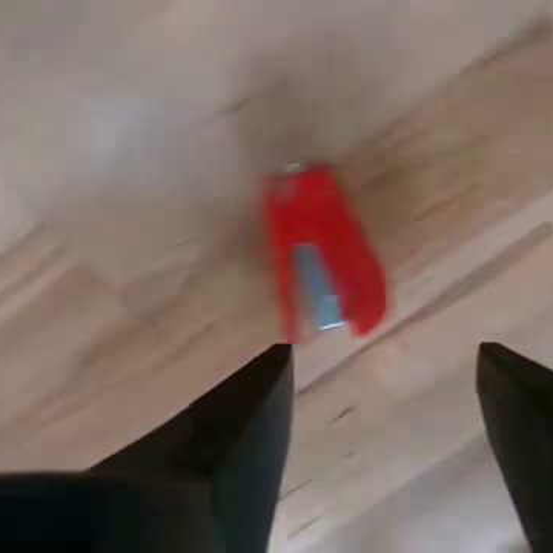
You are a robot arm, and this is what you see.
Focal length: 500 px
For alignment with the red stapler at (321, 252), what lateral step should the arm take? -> Left: 15 millimetres
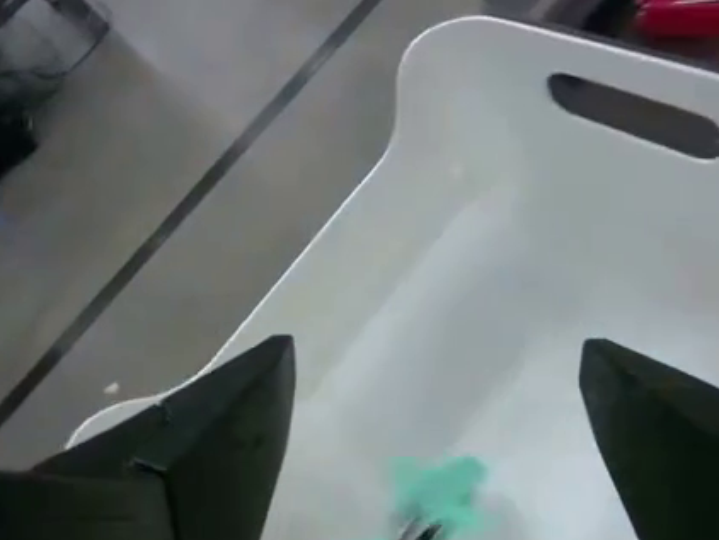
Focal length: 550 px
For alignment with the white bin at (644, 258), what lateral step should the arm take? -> Right: 77 millimetres
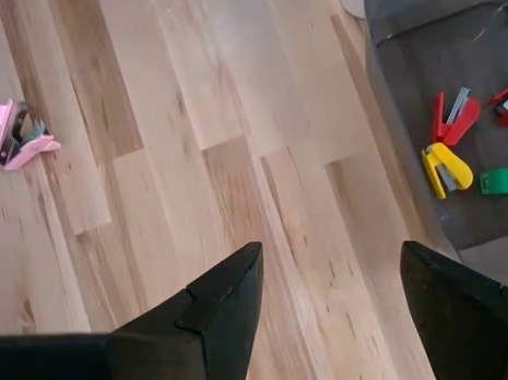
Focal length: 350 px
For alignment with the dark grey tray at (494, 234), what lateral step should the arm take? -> Right: 132 millimetres
